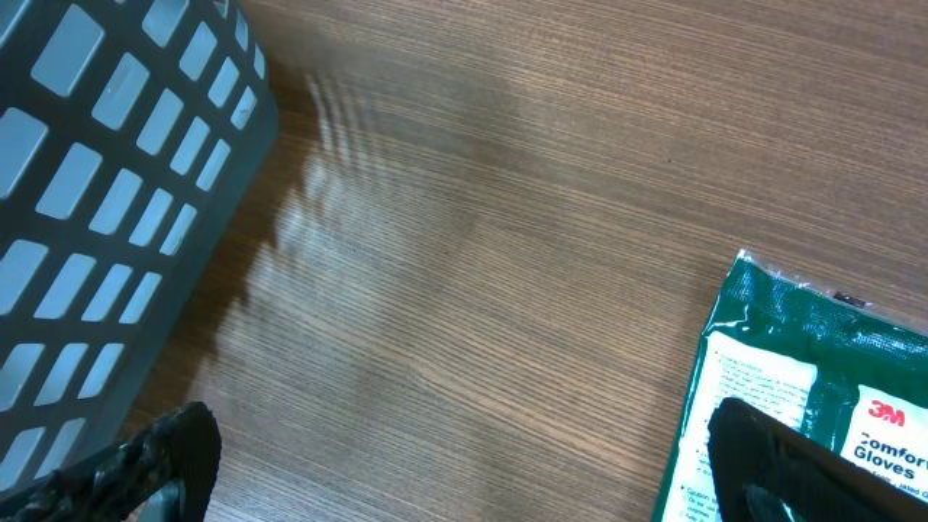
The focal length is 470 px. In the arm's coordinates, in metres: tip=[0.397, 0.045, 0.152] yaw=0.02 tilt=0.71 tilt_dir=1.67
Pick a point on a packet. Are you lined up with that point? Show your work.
Packet: pixel (804, 353)
Going straight down, the gripper lands at: (483, 400)
Error right in the image ≈ 0.162 m
Error up in the image ≈ 0.024 m
Image right, in the arm's axes = (cos(yaw), sin(yaw)) = (cos(0.02), sin(0.02)) = (1.000, 0.020)
Image up, in the arm's axes = (-sin(yaw), cos(yaw)) = (-0.020, 1.000)
Move = error right · image right + error up · image up = 0.162 · (1.000, 0.020) + 0.024 · (-0.020, 1.000) = (0.162, 0.027) m
Target = tip + move = (0.397, 0.045) + (0.162, 0.027) = (0.559, 0.072) m
Distance to move = √(0.162² + 0.027²) = 0.164 m
Lined up (within 0.02 m)? 0.164 ≥ 0.02, so no
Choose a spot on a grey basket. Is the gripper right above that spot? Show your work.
Grey basket: pixel (139, 108)
Going straight down, the gripper lands at: (483, 400)
Error right in the image ≈ -0.130 m
Error up in the image ≈ 0.111 m
Image right, in the arm's axes = (cos(yaw), sin(yaw)) = (cos(0.02), sin(0.02)) = (1.000, 0.020)
Image up, in the arm's axes = (-sin(yaw), cos(yaw)) = (-0.020, 1.000)
Move = error right · image right + error up · image up = -0.130 · (1.000, 0.020) + 0.111 · (-0.020, 1.000) = (-0.132, 0.108) m
Target = tip + move = (0.397, 0.045) + (-0.132, 0.108) = (0.265, 0.153) m
Distance to move = √((-0.132)² + 0.108²) = 0.171 m
Lined up (within 0.02 m)? 0.171 ≥ 0.02, so no
